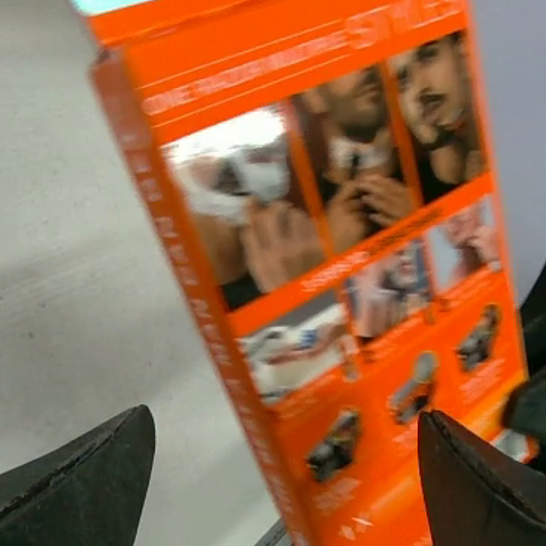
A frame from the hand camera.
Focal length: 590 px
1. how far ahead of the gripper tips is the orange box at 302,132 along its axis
45mm
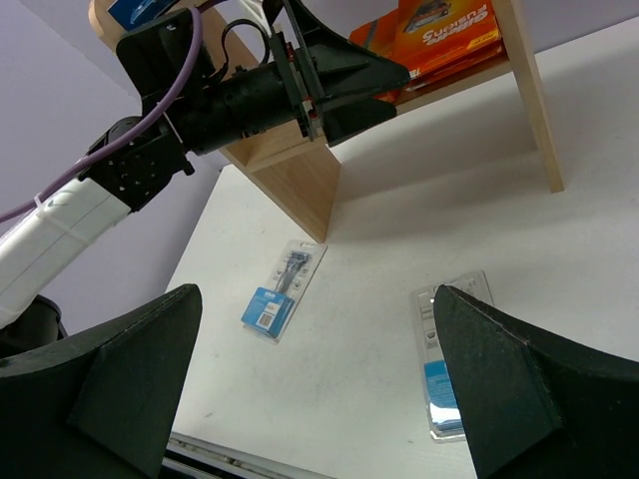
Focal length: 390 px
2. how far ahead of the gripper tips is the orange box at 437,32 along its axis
328mm
